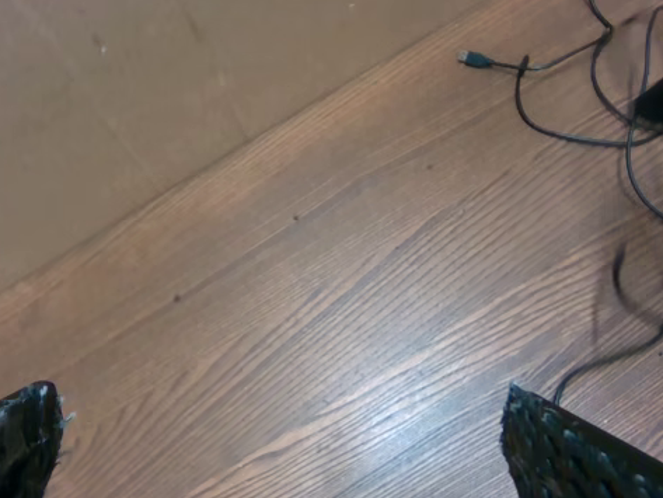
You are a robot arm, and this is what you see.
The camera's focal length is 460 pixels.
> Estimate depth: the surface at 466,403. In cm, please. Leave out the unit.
45.8
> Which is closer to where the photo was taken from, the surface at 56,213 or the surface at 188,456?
surface at 188,456
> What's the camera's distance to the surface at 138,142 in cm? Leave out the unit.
56.4
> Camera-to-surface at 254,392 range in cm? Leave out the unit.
49.4
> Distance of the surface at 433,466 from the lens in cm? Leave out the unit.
43.7
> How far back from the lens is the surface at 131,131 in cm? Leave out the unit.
54.8
